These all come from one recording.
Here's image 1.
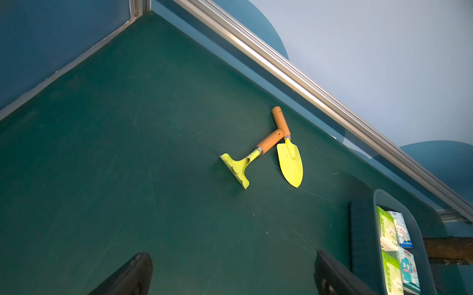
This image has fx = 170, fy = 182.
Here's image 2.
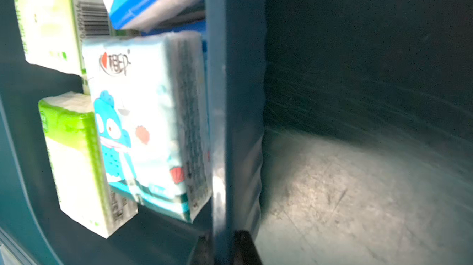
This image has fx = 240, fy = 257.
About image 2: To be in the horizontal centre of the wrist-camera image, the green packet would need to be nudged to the right.
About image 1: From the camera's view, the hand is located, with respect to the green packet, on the left.
